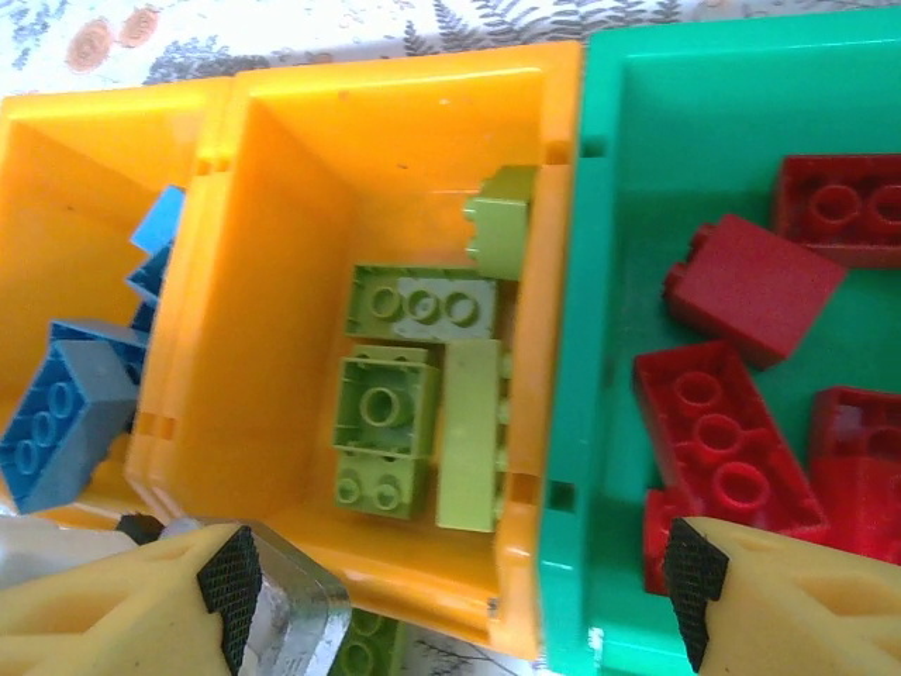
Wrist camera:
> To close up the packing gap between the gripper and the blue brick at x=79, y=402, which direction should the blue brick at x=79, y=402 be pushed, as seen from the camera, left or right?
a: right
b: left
a: right
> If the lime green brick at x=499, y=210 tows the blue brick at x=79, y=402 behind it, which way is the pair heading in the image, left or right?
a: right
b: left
a: right
